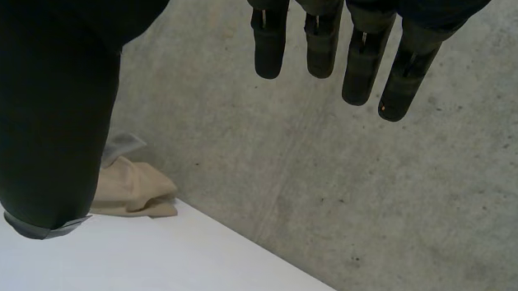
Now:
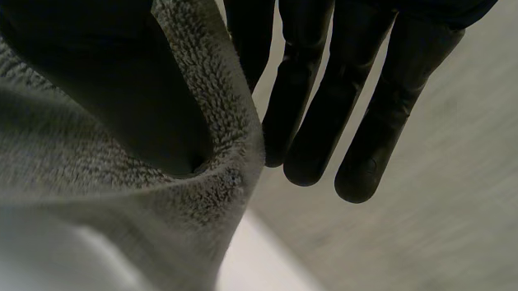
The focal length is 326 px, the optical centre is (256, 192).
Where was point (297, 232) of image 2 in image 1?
[335, 257]
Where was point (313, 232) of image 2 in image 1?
[350, 252]
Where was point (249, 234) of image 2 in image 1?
[292, 273]
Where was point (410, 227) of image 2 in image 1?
[439, 217]
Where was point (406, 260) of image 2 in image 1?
[447, 249]
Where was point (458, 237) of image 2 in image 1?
[486, 212]
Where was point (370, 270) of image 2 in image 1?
[417, 270]
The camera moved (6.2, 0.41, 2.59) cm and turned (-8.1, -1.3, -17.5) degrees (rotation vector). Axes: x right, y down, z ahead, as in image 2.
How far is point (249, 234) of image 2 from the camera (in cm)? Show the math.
Match in image 1: (292, 273)
Lens distortion: small
Without the rotation = (292, 273) rotated by (8.1, 1.3, 17.5) degrees = (280, 234)
Shift in x = 280 − 249 = 31 px
Pixels from centre = 280 − 256 = 24 px
Depth = (focal length × move right − pixels from centre × move ahead) ÷ shift = (326 × 6.2 − 24 × 2.59) ÷ 31 = (2021.2 − 62.16) ÷ 31 = 1959.04 ÷ 31 = 63.2 cm
